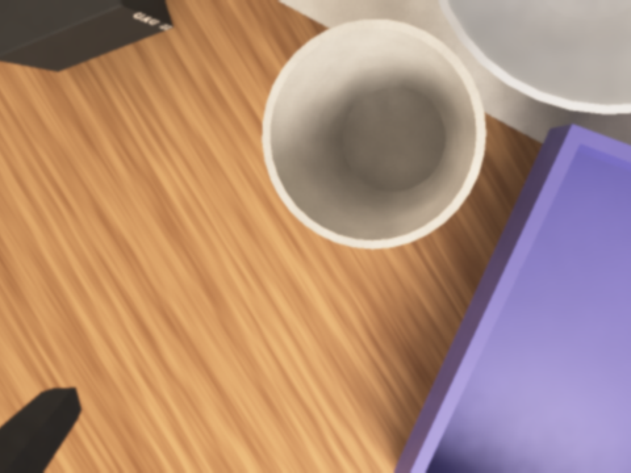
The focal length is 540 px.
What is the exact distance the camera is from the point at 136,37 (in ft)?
0.952

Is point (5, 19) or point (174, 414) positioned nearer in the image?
point (5, 19)

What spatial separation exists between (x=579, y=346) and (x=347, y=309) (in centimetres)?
11.9

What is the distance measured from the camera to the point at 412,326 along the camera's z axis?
0.286 meters

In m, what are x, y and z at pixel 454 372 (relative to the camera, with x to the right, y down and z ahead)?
(0.061, 0.060, 0.236)

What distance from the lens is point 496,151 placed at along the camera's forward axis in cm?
26.1

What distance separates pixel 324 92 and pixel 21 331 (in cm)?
25.2

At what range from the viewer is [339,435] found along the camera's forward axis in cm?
30.7

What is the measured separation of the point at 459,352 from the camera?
9.62 inches

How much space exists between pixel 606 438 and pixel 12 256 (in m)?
0.352

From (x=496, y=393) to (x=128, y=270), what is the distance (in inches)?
8.57

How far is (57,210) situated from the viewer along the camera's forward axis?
0.330 meters

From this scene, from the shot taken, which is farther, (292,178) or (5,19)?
(5,19)

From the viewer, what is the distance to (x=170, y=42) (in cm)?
29.5

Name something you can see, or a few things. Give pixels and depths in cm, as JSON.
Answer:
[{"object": "bin", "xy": [602, 317], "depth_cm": 25.6}, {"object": "cup", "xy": [373, 133], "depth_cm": 26.9}]

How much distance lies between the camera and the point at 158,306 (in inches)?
12.72

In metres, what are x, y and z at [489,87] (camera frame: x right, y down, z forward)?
(0.084, -0.072, 0.256)
